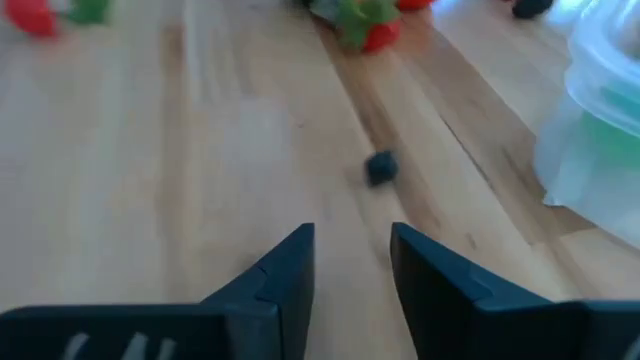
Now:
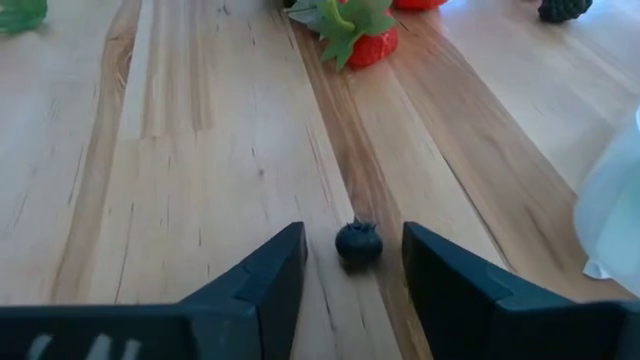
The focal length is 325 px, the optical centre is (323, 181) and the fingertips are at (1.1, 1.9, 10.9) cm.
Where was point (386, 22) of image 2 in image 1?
[393, 14]
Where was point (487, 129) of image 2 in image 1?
[472, 96]
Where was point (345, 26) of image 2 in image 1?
[361, 17]
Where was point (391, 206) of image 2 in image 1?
[403, 152]
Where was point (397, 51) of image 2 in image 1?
[400, 39]
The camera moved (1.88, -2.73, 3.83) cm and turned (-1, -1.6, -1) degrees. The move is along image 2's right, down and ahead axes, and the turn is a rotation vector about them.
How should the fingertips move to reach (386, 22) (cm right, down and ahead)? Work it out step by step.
Same point in image 1: (393, 14)
Lens distortion: small
Without the rotation = (393, 14) rotated by (1, 1.6, 1) degrees = (406, 7)
Shift in x = 406 - 386 = 20 px
Pixels from centre = 406 - 323 = 83 px
Depth = (focal length * move right - pixels from centre * move ahead) / shift = (325 * 1.88 - 83 * 3.83) / 20 = (611 - 317.89) / 20 = 293.11 / 20 = 14.7 cm
Right of the camera = (x - centre x) * depth / focal length = (386 - 323) * 14.7 / 325 = 2.8 cm
Down from the camera = (y - centre y) * depth / focal length = (22 - 181) * 14.7 / 325 = -7.2 cm
Offset = (right, down, depth) - fingertips = (2.8, -7.2, 14.7) - (1.1, 1.9, 10.9) = (1.7, -9.1, 3.8) cm
If I closed now, would that point be between the fingertips? no
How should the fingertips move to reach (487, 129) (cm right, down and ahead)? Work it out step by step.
Same point in image 1: (472, 96)
Lens distortion: small
Without the rotation = (472, 96) rotated by (1, 1.6, 1) degrees = (485, 91)
Shift in y = 91 - 129 = -38 px
Pixels from centre = 91 - 181 = -90 px
Depth = (focal length * move down - pixels from centre * move ahead) / shift = (325 * (-2.73) - (-90) * 3.83) / (-38) = (-887.25 - (-344.7)) / (-38) = -542.55 / (-38) = 14.3 cm
Right of the camera = (x - centre x) * depth / focal length = (487 - 323) * 14.3 / 325 = 7.2 cm
Down from the camera = (y - centre y) * depth / focal length = (129 - 181) * 14.3 / 325 = -2.3 cm
Offset = (right, down, depth) - fingertips = (7.2, -2.3, 14.3) - (1.1, 1.9, 10.9) = (6.1, -4.2, 3.4) cm
If I closed now, would that point be between the fingertips? no
